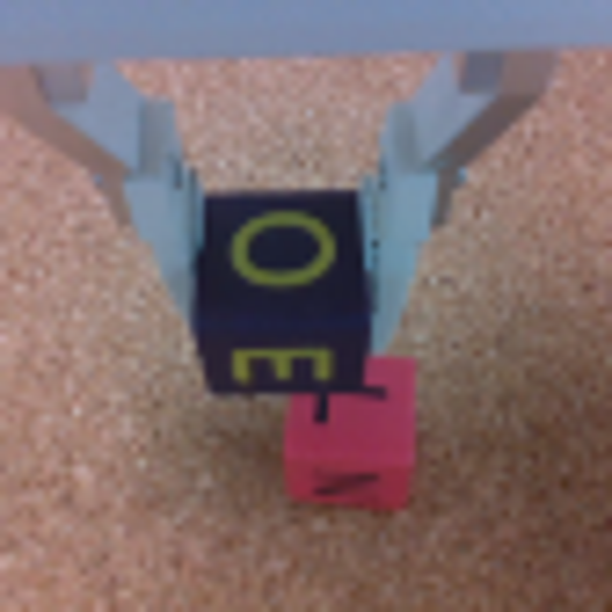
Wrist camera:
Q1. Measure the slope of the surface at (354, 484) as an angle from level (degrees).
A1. 89°

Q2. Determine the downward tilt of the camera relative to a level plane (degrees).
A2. 56°

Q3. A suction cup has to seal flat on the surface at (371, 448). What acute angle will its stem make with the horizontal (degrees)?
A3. 83°

